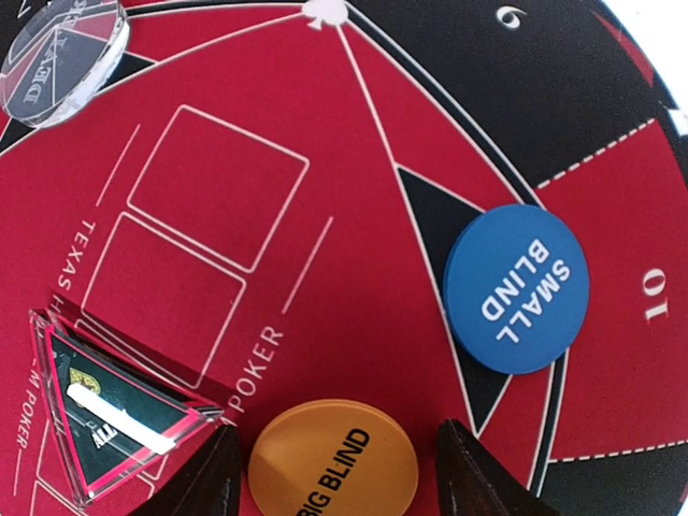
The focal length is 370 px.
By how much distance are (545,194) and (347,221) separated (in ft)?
0.204

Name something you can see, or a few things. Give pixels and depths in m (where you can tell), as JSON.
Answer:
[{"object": "clear disc", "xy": [62, 43]}, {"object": "round mat", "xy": [215, 323], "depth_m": 0.097}, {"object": "orange disc", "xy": [333, 452], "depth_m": 0.090}, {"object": "blue disc", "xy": [516, 288], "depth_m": 0.095}, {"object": "triangular marker", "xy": [118, 414], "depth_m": 0.091}]

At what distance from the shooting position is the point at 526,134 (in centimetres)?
10.3

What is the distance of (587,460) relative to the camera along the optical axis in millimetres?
95

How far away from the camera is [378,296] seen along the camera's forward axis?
98mm

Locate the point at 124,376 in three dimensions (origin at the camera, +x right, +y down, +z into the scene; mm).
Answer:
(-62, 35, 93)

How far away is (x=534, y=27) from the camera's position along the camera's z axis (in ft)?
0.348

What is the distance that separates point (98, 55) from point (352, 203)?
10.3cm

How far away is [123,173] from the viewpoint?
3.95 inches

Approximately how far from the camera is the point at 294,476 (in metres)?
0.089

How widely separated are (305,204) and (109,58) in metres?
0.088

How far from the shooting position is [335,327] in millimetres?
98

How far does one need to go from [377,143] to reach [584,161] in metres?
0.071

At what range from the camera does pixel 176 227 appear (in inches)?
3.91

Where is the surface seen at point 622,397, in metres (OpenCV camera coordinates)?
(0.101, 0.050, 0.096)
